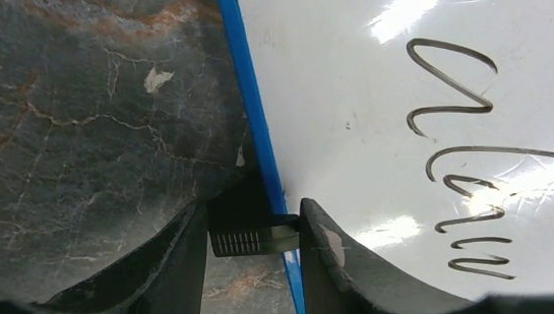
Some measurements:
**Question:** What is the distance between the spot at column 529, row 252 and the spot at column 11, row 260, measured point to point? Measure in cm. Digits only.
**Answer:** 17.7

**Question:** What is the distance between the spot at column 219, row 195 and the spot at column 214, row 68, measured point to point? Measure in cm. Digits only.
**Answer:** 4.8

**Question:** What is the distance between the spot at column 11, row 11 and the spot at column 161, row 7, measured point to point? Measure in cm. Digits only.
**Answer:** 4.4

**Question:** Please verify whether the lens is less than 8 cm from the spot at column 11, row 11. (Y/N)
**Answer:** N

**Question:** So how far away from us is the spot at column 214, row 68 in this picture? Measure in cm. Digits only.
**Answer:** 15.7

